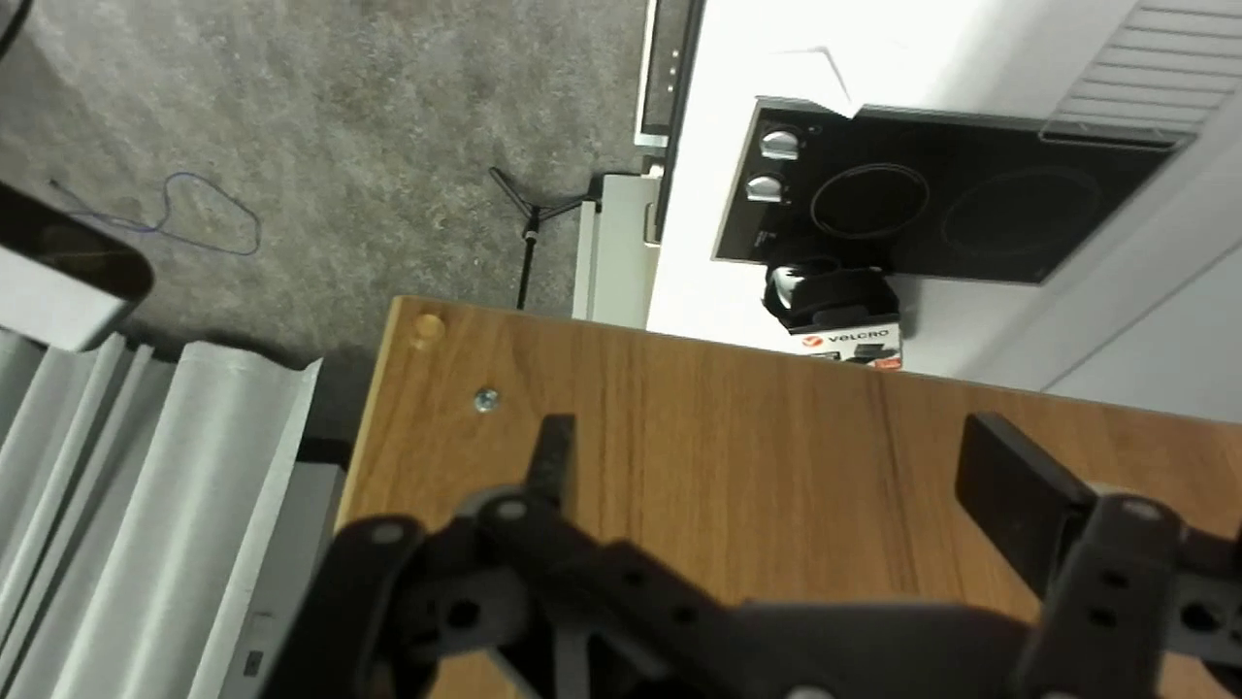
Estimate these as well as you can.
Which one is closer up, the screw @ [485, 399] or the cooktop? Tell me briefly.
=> It's the screw.
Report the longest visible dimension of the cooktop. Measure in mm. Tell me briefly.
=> Best guess, 475 mm.
